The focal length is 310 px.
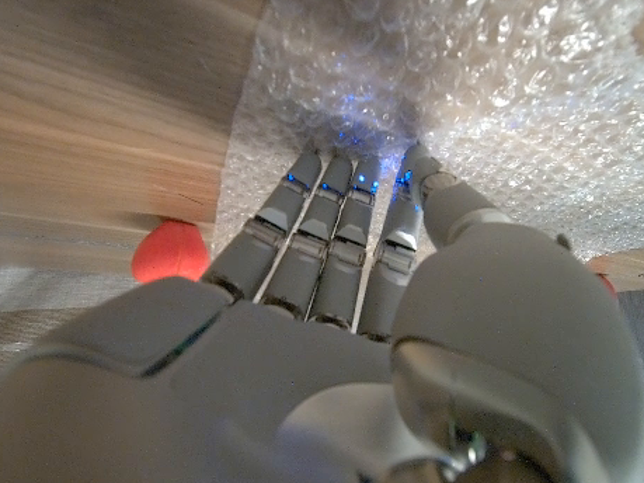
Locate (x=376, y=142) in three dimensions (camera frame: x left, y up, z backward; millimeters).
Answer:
(-23, 38, -127)

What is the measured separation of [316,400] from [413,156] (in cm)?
9.3

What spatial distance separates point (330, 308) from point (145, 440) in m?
0.06

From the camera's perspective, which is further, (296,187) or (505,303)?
(296,187)

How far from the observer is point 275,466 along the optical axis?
0.05 meters

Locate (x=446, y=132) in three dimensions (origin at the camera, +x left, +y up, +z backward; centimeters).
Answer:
(-5.0, 4.0, -11.8)

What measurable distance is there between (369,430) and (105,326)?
2.02 inches

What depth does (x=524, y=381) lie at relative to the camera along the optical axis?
0.138ft

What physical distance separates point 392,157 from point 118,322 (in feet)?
0.36

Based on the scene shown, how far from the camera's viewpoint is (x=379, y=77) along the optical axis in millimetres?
104

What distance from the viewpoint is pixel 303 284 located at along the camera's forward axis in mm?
101

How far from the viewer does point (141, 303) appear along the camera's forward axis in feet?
0.23

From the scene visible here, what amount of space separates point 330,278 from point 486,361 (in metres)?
0.07

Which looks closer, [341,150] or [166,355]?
[166,355]

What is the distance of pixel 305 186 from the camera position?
12.4 cm

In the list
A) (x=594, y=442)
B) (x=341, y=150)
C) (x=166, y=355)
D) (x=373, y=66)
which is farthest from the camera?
(x=341, y=150)

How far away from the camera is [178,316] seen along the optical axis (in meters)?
0.07

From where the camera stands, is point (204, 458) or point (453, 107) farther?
point (453, 107)

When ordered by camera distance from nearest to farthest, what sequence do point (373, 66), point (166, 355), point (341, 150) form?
point (166, 355) < point (373, 66) < point (341, 150)

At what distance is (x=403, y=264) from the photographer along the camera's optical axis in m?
0.11

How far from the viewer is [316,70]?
103 millimetres

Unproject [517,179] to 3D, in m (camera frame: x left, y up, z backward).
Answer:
(-0.095, 0.028, -0.140)

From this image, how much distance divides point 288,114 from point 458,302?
9.2cm
